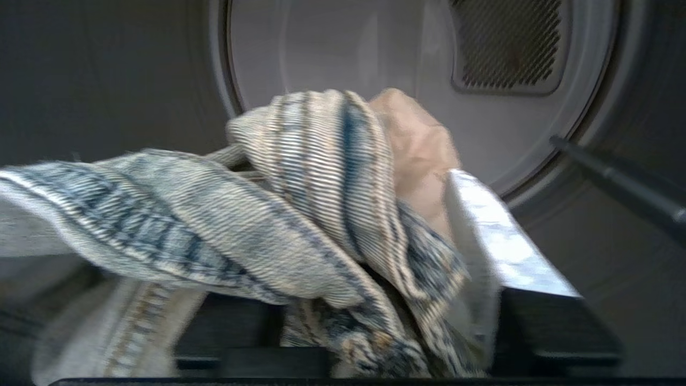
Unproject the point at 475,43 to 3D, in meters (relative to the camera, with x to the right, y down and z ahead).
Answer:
(0.195, -0.225, 0.518)

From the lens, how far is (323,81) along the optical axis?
588 mm

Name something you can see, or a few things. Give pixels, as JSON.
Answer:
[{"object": "denim clothes", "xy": [300, 214]}]

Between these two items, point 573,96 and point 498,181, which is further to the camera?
point 498,181

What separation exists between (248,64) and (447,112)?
1.120 feet

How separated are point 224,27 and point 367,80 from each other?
0.817ft

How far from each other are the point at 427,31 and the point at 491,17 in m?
0.090

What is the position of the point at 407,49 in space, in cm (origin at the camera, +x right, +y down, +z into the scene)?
(9.9, -22.8, 54.8)

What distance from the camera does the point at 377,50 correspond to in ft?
1.833

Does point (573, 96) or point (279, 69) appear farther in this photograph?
point (279, 69)

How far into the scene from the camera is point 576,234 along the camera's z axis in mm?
530

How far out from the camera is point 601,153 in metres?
0.480

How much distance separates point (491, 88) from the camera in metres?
0.530

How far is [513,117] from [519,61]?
80mm

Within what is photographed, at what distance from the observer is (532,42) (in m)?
0.494

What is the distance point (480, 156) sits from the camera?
0.569 meters

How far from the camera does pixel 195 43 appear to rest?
0.550 meters
